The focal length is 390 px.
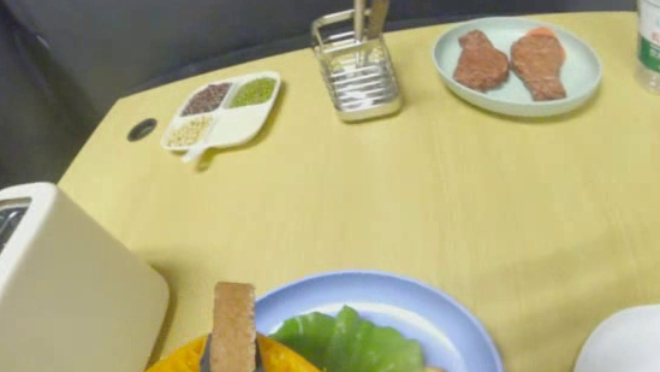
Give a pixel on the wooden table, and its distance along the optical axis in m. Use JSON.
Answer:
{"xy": [420, 198], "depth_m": 0.344}

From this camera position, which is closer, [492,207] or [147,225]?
[492,207]

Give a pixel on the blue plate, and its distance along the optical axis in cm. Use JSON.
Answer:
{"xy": [462, 330], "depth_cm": 22.9}

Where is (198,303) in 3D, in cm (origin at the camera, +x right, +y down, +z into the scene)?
(-10.7, 11.6, 30.8)

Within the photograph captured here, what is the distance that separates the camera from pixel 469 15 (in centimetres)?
60.2

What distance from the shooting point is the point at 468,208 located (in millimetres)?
323

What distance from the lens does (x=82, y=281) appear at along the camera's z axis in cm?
21.0

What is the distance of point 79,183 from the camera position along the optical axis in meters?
0.492

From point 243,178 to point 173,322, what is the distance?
188 mm

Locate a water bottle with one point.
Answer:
(656,11)

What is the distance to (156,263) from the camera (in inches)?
13.75

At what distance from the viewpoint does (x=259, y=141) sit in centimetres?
45.7

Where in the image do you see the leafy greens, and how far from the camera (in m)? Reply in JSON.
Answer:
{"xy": [378, 359], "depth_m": 0.215}

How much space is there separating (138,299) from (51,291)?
3.40 inches

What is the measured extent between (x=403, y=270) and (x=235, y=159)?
0.248 meters

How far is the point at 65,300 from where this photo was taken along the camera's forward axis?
19.3 centimetres

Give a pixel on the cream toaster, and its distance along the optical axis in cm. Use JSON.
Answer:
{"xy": [29, 318], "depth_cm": 16.3}

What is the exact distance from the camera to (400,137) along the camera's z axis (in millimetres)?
403

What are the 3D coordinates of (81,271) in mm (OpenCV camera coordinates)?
(-157, 65, 211)

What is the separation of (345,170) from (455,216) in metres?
0.122

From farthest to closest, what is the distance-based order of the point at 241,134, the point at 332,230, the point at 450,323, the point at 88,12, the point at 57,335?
the point at 88,12, the point at 241,134, the point at 332,230, the point at 450,323, the point at 57,335

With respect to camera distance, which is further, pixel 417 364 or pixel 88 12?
pixel 88 12
